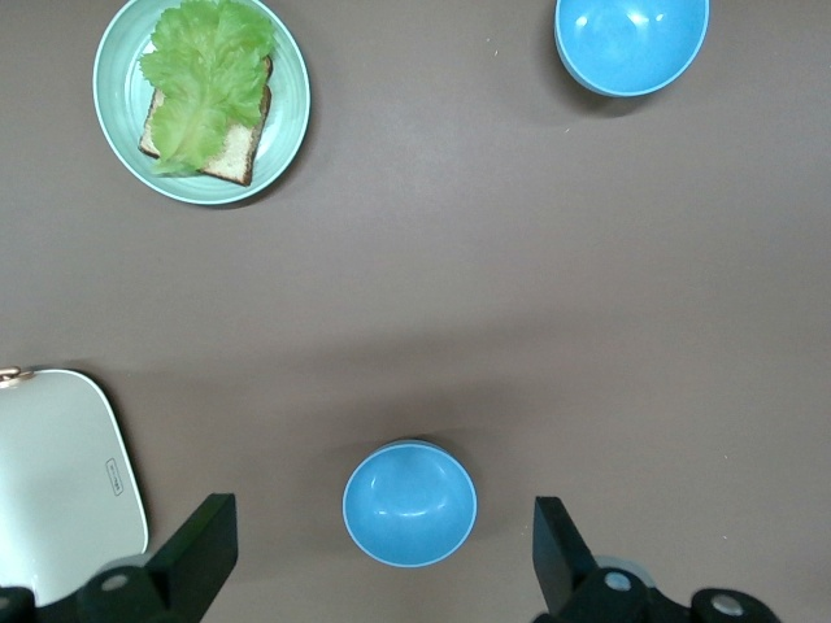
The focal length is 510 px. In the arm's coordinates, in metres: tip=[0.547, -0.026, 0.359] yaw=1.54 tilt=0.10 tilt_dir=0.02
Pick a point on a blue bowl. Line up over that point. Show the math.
Blue bowl: pixel (410, 496)
Going straight down, the gripper lands at: (407, 312)
Gap right in the image ≈ -0.002 m
Gap up in the image ≈ -0.199 m
Image right, in the arm's axes = (cos(yaw), sin(yaw)) = (cos(1.54), sin(1.54)) = (0.031, 1.000)
Image up, in the arm's axes = (-sin(yaw), cos(yaw)) = (-1.000, 0.031)
Move = gap right × image right + gap up × image up = -0.002 × (0.031, 1.000) + (-0.199) × (-1.000, 0.031) = (0.199, -0.008) m
Target = tip + move = (0.547, -0.026) + (0.199, -0.008) = (0.746, -0.034) m
Length of the move = √(0.199² + (-0.008)²) = 0.199 m
Lined up before the move (within 0.02 m)? 0.199 ≥ 0.02, so no
